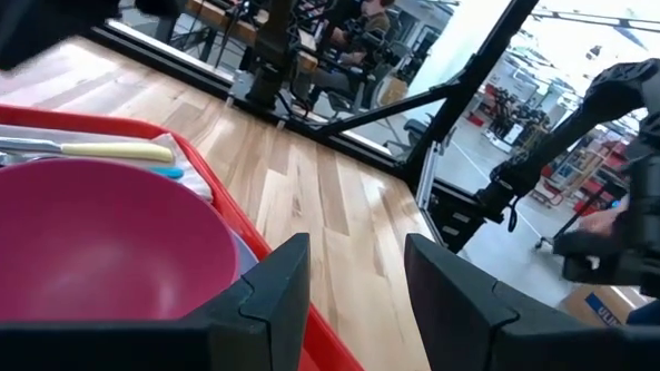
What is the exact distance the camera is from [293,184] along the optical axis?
22.33 inches

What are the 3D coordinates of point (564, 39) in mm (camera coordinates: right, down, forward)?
(2918, -1810, 4471)

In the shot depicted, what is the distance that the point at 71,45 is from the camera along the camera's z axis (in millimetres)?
603

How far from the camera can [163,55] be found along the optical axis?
71.6cm

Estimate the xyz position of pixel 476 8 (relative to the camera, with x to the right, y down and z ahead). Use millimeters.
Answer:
(1771, -2132, 4353)

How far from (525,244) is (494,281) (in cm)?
426.9

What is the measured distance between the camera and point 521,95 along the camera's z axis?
4.72 meters

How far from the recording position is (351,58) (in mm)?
2048

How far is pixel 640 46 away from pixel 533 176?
4.84 metres

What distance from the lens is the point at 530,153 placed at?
0.80 metres

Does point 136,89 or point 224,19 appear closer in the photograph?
point 136,89

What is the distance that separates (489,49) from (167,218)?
65.6 centimetres

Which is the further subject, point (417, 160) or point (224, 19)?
point (224, 19)

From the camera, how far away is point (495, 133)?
4.94m

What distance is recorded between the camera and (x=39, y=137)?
14.35 inches

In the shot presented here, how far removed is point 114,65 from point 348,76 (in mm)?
1644

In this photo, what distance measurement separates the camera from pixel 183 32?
1.71 metres

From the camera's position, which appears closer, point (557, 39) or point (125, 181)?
point (125, 181)

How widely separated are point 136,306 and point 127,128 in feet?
0.87

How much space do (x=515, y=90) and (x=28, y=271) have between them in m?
5.40

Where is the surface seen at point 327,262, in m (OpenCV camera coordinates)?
(-0.003, 0.094, 0.440)

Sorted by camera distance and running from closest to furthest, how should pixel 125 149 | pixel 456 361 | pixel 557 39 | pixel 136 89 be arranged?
1. pixel 456 361
2. pixel 125 149
3. pixel 136 89
4. pixel 557 39

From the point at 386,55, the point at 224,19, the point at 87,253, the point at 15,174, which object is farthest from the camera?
the point at 386,55
